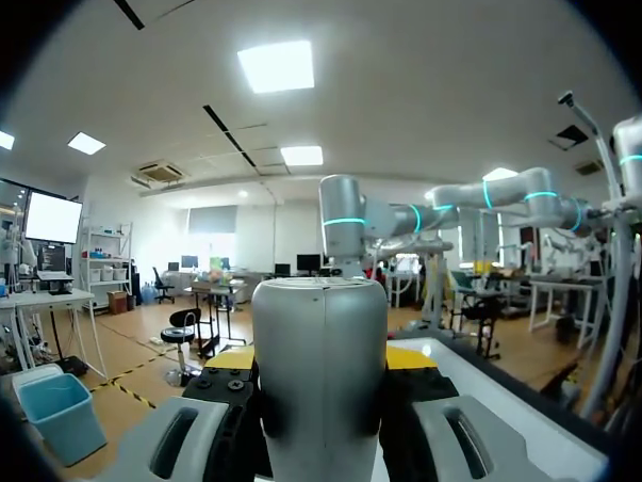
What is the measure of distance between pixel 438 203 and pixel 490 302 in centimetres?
198.9

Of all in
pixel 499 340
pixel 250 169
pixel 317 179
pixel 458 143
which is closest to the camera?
pixel 499 340

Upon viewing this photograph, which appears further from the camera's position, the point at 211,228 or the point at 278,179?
the point at 211,228

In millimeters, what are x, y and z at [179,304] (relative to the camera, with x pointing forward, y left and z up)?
(4103, 3113, -1351)

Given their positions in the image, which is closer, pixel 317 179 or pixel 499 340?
pixel 499 340

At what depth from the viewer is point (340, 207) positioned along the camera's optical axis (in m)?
0.492

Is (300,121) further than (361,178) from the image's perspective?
No

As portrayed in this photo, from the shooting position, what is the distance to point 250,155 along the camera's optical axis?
10.525 ft

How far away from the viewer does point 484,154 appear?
260.8cm

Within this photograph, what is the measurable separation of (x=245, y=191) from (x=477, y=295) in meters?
4.524

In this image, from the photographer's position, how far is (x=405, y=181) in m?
3.964

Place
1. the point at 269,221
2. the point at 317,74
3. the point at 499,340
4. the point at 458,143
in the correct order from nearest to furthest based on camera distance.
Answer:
the point at 317,74, the point at 499,340, the point at 458,143, the point at 269,221

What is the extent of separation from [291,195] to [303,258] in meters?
1.439

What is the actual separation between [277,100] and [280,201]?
3137 millimetres

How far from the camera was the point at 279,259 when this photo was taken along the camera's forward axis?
4848 mm

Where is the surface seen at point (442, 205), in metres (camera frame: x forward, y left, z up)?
(0.702, -0.423, 0.129)

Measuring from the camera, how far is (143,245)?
3.936 meters

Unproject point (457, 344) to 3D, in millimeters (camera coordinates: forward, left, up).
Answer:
(566, -434, -326)

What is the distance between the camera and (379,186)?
430.8 centimetres

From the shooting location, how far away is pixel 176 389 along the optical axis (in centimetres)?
120.9

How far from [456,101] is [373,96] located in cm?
90.0

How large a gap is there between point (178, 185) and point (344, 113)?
12.043 feet

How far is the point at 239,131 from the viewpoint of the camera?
2489mm
